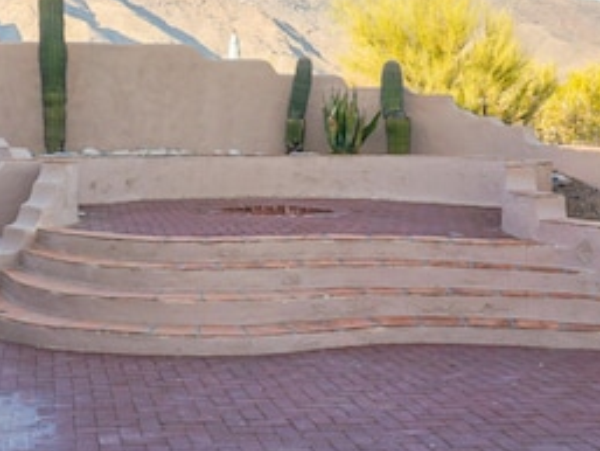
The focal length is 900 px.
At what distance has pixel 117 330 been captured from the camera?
23.0 ft

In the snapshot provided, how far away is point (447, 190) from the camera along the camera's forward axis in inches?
490

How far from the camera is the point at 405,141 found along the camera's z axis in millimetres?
16191

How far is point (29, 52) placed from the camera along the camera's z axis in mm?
15066

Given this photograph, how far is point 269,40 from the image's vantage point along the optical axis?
78.7 m

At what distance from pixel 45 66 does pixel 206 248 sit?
8202mm

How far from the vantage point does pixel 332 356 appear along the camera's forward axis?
7.10 metres

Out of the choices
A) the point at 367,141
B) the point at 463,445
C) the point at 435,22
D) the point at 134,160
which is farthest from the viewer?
the point at 435,22

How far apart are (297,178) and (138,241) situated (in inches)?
185

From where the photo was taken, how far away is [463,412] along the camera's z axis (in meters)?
5.92

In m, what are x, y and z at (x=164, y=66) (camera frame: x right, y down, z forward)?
(-2.41, -2.84, 15.86)

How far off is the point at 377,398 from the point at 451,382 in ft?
2.37

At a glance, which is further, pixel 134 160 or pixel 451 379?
pixel 134 160

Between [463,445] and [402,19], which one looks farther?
[402,19]

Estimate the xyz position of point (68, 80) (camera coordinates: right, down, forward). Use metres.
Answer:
(-4.06, -2.54, 15.41)

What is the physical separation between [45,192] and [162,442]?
4674 millimetres

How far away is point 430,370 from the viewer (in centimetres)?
687

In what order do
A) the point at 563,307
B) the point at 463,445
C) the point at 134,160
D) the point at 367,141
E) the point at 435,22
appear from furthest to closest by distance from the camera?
the point at 435,22 > the point at 367,141 > the point at 134,160 > the point at 563,307 > the point at 463,445

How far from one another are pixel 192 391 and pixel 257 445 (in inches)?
41.5

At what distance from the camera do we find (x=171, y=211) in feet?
34.0

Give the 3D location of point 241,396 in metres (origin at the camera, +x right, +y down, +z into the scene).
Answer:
(-0.39, 1.10, 6.02)

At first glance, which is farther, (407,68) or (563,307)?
(407,68)

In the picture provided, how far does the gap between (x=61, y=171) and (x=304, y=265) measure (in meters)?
3.03
